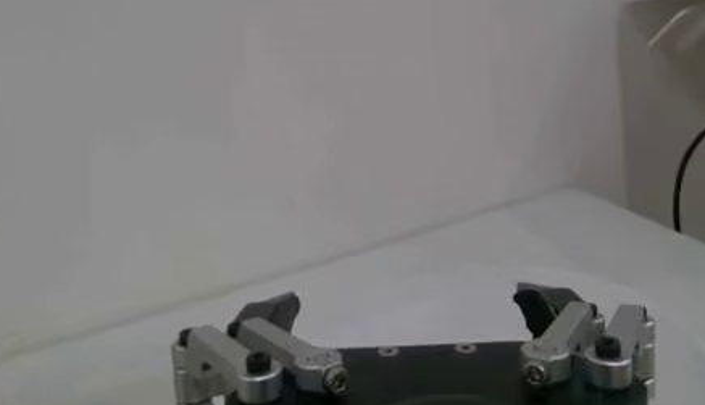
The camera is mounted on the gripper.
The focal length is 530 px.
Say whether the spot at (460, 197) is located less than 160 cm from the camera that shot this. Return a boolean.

true

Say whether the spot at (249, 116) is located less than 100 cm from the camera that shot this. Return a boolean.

true

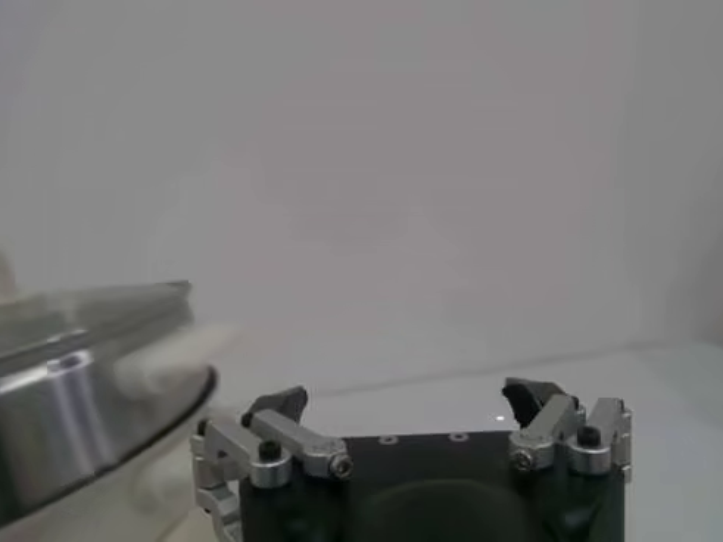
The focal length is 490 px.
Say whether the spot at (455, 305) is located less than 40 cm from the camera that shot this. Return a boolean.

false

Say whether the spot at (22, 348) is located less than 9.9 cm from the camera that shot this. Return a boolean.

false

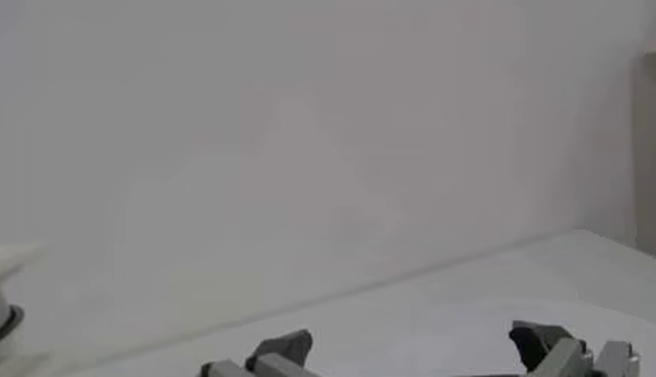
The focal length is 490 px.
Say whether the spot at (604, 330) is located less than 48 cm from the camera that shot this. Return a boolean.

true

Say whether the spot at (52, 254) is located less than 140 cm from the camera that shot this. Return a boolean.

true

